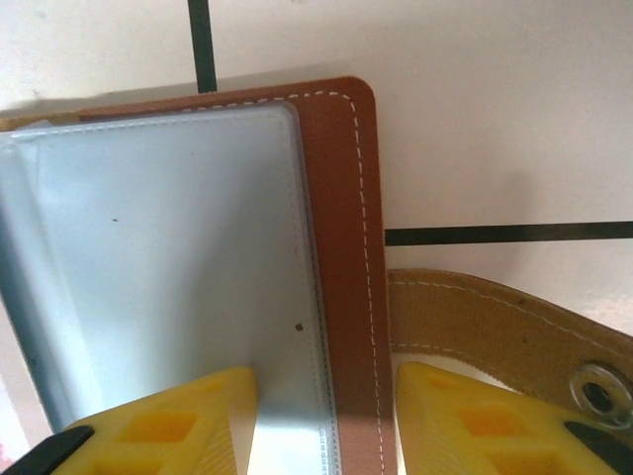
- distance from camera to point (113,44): 7.7 centimeters
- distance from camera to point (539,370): 7.9 centimeters
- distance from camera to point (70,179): 8.1 centimeters
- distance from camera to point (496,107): 7.9 centimeters
